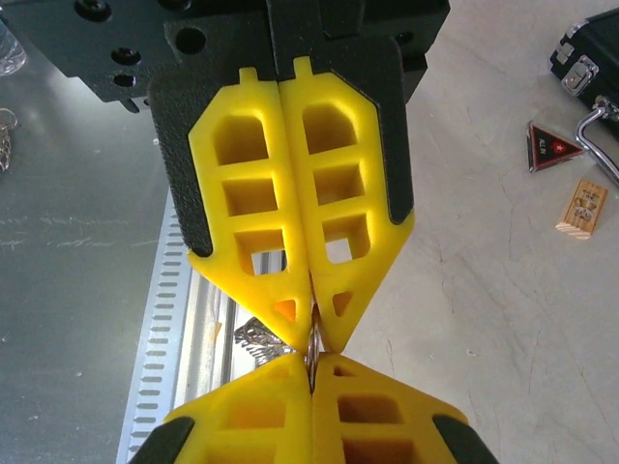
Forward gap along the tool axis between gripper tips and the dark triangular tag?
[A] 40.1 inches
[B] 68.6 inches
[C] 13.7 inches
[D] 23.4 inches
C
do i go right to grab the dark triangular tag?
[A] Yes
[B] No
A
